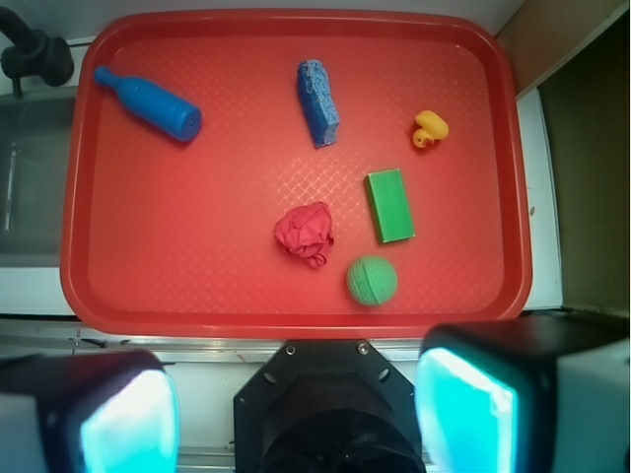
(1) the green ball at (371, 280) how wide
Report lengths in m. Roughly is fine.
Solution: About 0.04 m.
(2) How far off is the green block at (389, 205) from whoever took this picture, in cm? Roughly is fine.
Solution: About 27 cm.
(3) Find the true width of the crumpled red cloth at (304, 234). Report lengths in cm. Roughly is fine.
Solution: About 4 cm.
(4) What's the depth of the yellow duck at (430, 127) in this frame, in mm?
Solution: About 273 mm.
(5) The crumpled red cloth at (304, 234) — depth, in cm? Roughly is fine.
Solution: About 24 cm.
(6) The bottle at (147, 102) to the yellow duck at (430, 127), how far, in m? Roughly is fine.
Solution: About 0.24 m.
